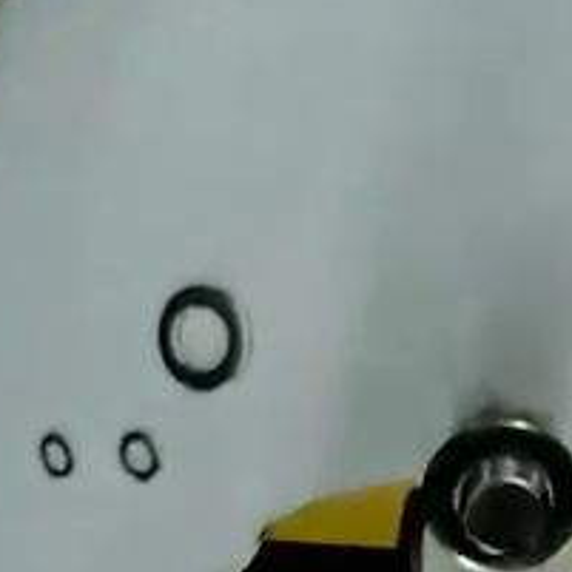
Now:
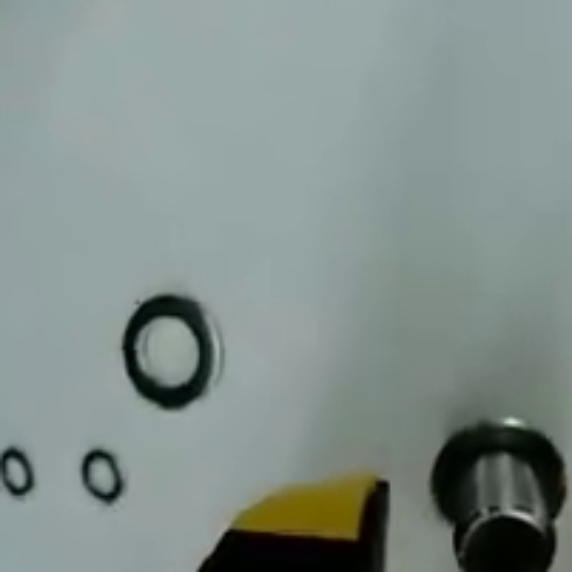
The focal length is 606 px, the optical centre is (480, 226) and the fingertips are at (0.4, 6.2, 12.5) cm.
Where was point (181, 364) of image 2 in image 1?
[212, 349]
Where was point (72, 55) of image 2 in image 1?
[99, 63]
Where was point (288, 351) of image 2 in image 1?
[310, 336]
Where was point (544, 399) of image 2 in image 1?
[544, 389]
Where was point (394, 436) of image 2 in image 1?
[408, 421]
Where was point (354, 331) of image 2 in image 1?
[370, 319]
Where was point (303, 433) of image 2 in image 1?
[325, 417]
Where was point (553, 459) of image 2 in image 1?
[554, 452]
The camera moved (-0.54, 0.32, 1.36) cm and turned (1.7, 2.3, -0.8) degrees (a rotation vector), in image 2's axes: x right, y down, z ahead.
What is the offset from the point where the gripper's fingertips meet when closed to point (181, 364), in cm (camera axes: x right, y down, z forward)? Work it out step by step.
Match in image 1: (212, 349)
Lens distortion: too large to triangulate
Estimated depth ~ 16.5 cm
Right of the camera ~ -9.1 cm
Down from the camera ~ 4.2 cm
From the fingertips = (right, down, depth) - fingertips = (-9.1, 4.2, 16.5) - (0.4, 6.2, 12.5) = (-9.5, -2.0, 4.0) cm
Between the fingers? no
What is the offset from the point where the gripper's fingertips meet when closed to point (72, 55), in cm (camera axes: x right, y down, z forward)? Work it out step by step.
Match in image 1: (99, 63)
Lens distortion: too large to triangulate
Estimated depth ~ 18.6 cm
Right of the camera ~ -15.6 cm
Down from the camera ~ -6.5 cm
From the fingertips = (right, down, depth) - fingertips = (-15.6, -6.5, 18.6) - (0.4, 6.2, 12.5) = (-16.0, -12.7, 6.1) cm
Between the fingers? no
